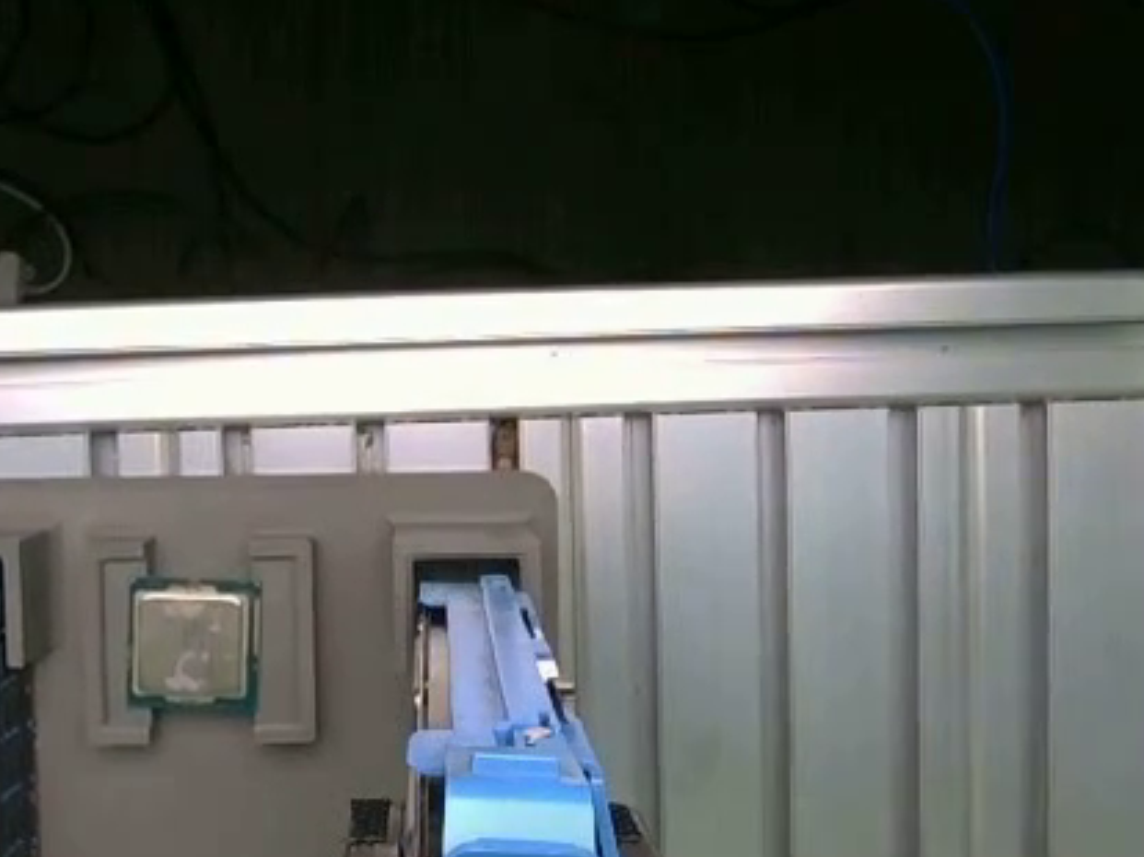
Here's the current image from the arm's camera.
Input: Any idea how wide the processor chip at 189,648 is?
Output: 0.036 metres
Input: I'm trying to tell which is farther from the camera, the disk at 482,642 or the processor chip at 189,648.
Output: The processor chip
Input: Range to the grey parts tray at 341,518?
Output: 0.321 metres
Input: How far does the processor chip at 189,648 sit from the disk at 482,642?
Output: 0.134 metres
